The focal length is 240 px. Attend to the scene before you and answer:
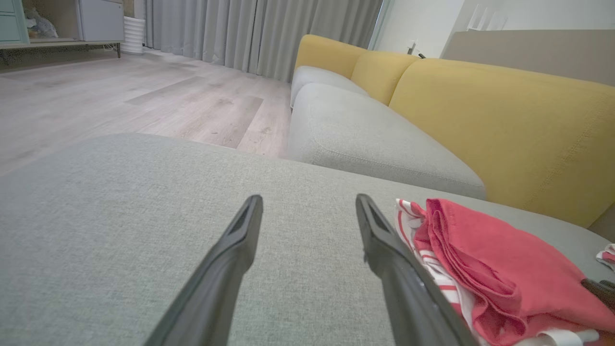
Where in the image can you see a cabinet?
[29, 24]

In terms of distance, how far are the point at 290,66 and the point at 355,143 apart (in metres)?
3.128

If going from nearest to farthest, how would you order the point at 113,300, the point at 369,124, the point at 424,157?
the point at 113,300 → the point at 424,157 → the point at 369,124

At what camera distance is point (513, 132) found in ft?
2.242

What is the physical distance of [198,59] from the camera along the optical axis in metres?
3.204

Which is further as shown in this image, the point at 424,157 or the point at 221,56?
the point at 221,56

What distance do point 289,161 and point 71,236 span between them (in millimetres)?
285

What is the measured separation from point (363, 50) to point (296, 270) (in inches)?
112.10

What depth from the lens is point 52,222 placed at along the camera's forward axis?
178 millimetres

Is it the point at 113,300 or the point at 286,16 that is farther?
the point at 286,16

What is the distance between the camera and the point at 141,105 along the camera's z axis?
1.354 m

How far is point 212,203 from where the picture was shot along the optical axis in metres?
0.236

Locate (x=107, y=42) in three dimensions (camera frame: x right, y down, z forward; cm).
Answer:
(-177.1, -124.9, 198.1)

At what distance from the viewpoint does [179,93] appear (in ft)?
5.646

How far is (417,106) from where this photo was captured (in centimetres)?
121.3

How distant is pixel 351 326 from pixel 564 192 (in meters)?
0.779

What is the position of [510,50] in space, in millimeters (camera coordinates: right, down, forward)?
(975, -636, 1071)

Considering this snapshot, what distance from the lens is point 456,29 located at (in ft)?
4.966
